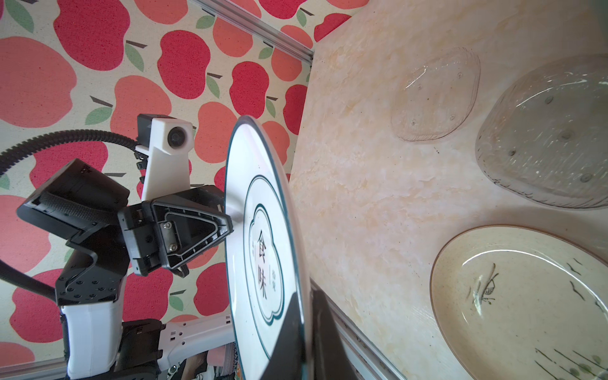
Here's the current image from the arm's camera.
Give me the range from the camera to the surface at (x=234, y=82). About 0.724 m.
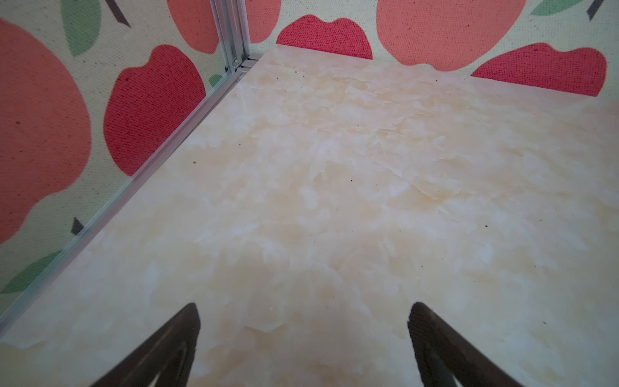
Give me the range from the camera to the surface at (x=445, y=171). About 0.226 m.
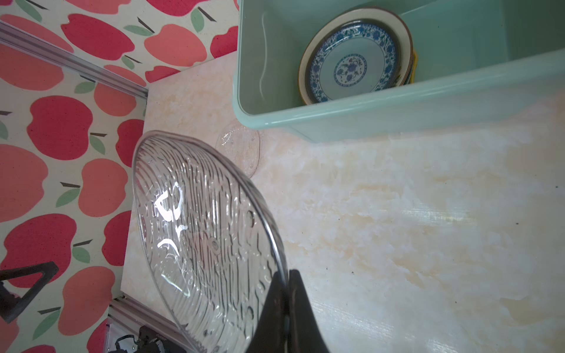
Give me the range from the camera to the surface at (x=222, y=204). About 0.117 m.
